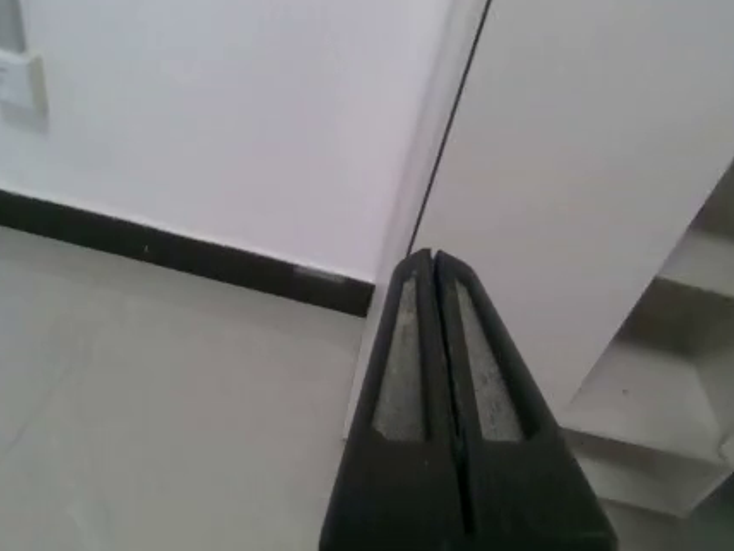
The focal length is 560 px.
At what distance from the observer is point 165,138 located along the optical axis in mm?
716

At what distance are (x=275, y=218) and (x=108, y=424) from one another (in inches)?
12.90

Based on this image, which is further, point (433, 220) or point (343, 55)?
point (343, 55)

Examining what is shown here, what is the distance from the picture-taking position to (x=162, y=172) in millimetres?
741

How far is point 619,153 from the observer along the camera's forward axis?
42.6cm

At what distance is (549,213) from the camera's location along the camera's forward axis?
460mm

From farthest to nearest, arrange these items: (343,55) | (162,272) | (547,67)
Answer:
(162,272)
(343,55)
(547,67)

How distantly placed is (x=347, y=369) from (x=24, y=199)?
0.501 metres

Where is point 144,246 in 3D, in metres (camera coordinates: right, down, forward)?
(-0.316, -0.041, 0.793)

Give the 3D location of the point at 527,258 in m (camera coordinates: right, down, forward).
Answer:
(0.141, -0.015, 0.487)

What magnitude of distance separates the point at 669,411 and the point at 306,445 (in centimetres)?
44.8

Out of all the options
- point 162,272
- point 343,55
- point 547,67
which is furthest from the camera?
point 162,272

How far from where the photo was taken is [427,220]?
472mm

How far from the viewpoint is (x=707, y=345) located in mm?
694

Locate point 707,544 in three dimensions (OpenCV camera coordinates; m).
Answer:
(0.442, 0.350, 0.686)

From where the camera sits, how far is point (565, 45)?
1.264ft

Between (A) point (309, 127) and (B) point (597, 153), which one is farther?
(A) point (309, 127)

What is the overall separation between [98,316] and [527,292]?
1.782ft

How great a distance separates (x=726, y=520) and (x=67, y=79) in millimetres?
1027

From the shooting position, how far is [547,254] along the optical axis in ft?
1.589

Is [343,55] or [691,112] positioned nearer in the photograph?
[691,112]

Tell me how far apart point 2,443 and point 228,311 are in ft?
0.980

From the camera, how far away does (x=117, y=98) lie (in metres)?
0.693
